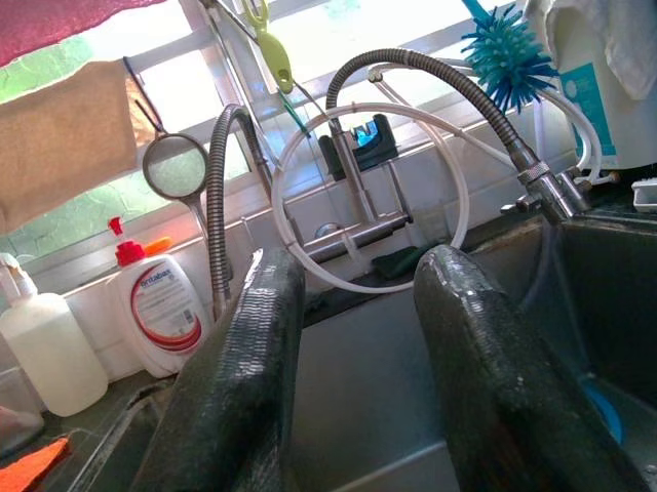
### Give the depth of the spot at pixel (216, 131) relative to the camera.
367 mm

### Let me know the depth of the spot at pixel (520, 320).
68 mm

### Measure how far the spot at pixel (280, 228) and the spot at pixel (400, 179) are from each other.
167 mm

### Report the depth value at the spot at pixel (466, 231).
527 mm

### what is distance between the spot at pixel (520, 320) and the spot at pixel (466, 231)
481 mm

### How far off is the spot at pixel (352, 314) from whoever took this picture?
465 mm

### More than 200 mm between the camera and the spot at pixel (389, 405)?
yes

